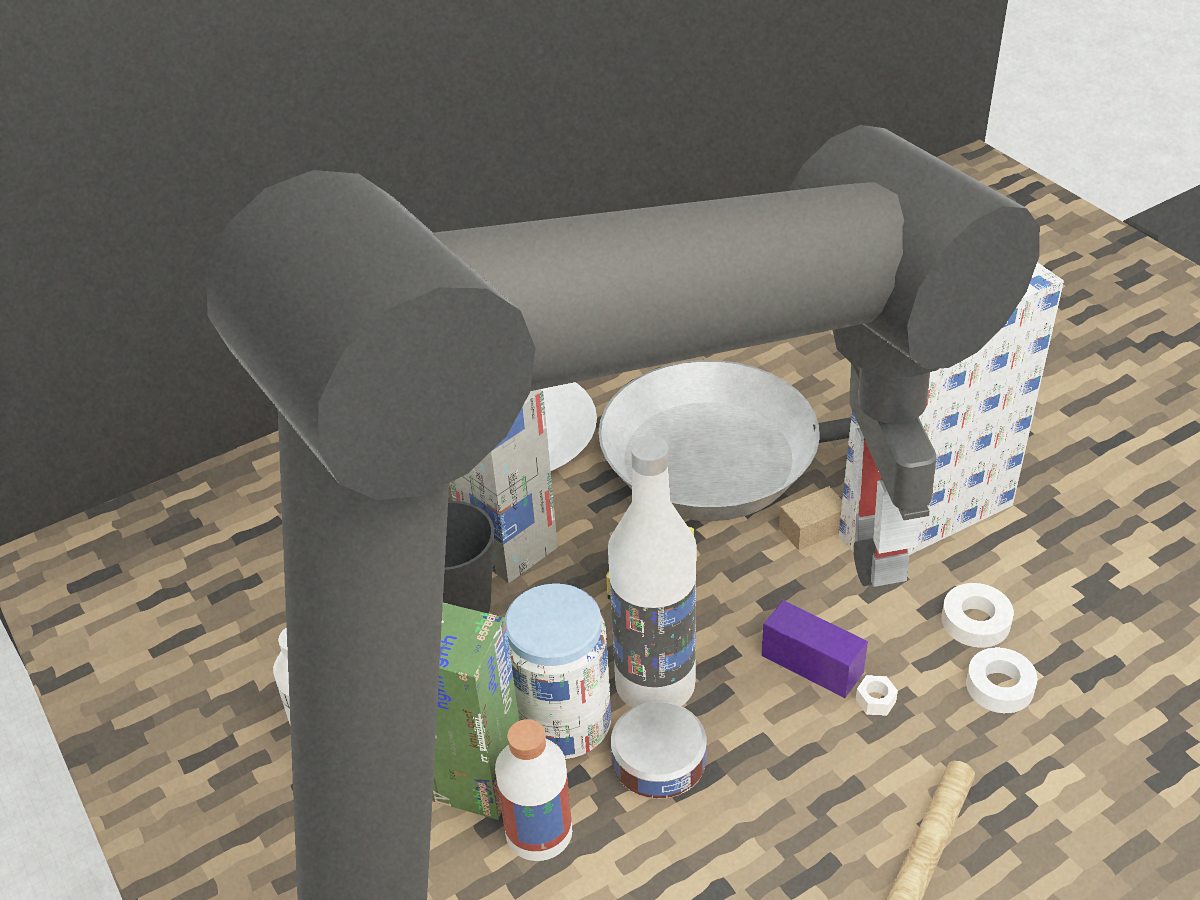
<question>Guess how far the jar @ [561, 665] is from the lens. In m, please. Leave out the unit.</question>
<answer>1.16</answer>
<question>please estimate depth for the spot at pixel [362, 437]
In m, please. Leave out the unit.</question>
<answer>0.58</answer>
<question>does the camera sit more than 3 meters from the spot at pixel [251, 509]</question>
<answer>No.</answer>
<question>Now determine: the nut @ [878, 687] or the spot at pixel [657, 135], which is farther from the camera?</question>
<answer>spot at pixel [657, 135]</answer>
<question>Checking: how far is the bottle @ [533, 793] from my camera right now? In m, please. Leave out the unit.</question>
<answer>1.10</answer>
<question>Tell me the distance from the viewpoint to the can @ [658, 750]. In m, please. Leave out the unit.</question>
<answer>1.21</answer>
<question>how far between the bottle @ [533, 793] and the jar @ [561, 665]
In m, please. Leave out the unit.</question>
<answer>0.11</answer>
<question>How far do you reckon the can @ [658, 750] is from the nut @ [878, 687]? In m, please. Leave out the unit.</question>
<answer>0.22</answer>
